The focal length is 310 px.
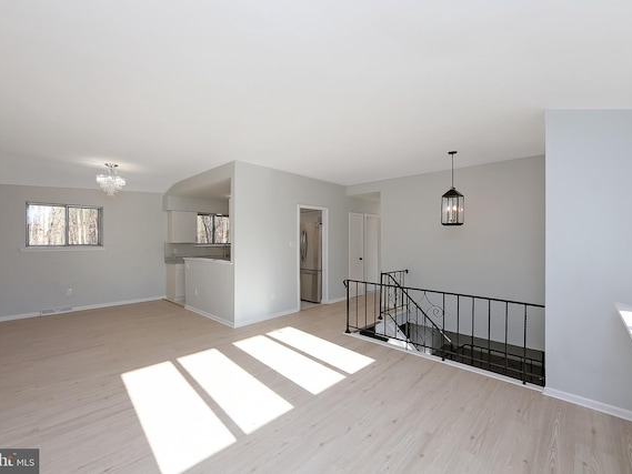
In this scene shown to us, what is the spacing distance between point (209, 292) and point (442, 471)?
4.47 m

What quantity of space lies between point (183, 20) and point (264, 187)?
3547 millimetres

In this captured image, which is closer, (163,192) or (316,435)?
(316,435)

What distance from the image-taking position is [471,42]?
1805 mm

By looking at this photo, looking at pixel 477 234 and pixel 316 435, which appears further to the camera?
pixel 477 234

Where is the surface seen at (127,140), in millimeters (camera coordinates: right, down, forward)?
(-2286, -1171, 3716)

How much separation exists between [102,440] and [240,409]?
943mm

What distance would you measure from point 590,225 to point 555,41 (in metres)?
1.59

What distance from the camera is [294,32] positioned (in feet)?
5.73

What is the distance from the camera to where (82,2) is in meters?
1.52

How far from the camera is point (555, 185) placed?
8.81 ft

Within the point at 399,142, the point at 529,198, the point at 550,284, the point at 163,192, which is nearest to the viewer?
the point at 550,284

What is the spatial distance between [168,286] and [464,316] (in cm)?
617

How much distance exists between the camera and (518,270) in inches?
182

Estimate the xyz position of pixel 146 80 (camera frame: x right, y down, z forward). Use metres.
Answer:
(-1.27, -1.17, 2.29)

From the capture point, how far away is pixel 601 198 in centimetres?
251

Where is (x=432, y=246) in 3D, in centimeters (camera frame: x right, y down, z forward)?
(210, 18, 548)

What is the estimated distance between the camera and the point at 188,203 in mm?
7138

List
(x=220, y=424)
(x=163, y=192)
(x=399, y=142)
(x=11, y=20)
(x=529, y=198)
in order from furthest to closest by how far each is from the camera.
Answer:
(x=163, y=192), (x=529, y=198), (x=399, y=142), (x=220, y=424), (x=11, y=20)

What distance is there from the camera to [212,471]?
1.85m

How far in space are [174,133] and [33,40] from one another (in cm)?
168

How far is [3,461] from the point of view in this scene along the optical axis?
1990 millimetres

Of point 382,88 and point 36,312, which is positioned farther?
point 36,312
